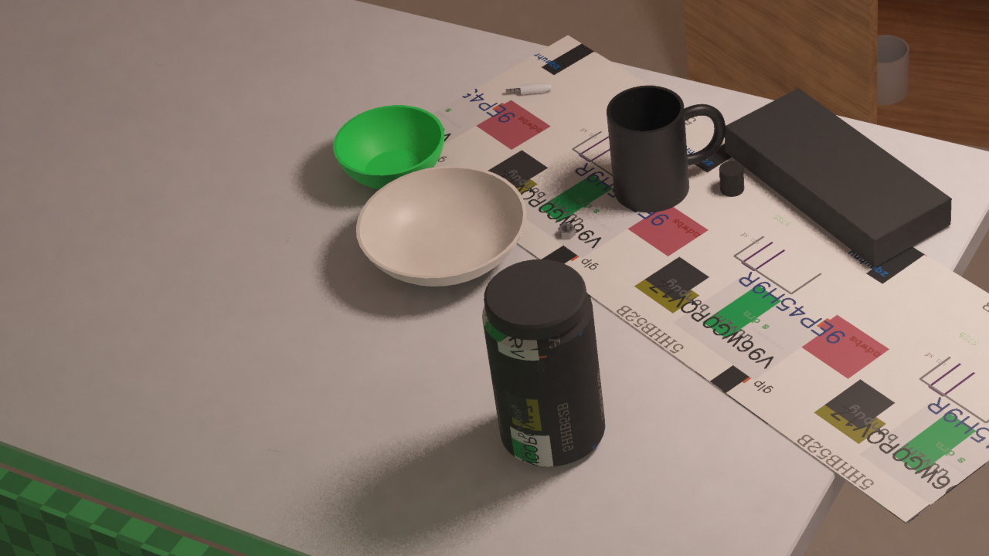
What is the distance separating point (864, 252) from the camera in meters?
1.83

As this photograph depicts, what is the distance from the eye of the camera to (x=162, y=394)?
180.7 centimetres

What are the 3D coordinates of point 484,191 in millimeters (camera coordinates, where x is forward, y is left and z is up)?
(1916, 8, 74)

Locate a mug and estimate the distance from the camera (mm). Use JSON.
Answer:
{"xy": [654, 147], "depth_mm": 1859}

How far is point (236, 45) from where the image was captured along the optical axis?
216.0 cm

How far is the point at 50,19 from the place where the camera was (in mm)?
2229

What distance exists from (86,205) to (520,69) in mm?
420

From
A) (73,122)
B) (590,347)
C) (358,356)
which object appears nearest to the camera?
(590,347)

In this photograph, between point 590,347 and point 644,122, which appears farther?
point 644,122

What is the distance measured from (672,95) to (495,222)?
0.609 feet

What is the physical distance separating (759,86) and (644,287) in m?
1.34

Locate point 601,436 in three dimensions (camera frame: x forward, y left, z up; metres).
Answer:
(1.706, -0.082, -0.122)

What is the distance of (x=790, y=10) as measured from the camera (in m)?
2.97

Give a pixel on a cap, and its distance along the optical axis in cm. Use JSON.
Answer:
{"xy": [732, 178], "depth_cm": 189.6}

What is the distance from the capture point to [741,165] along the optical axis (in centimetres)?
190.3

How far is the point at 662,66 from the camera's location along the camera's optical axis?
3424mm

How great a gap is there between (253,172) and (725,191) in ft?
1.41

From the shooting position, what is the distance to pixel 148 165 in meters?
2.03
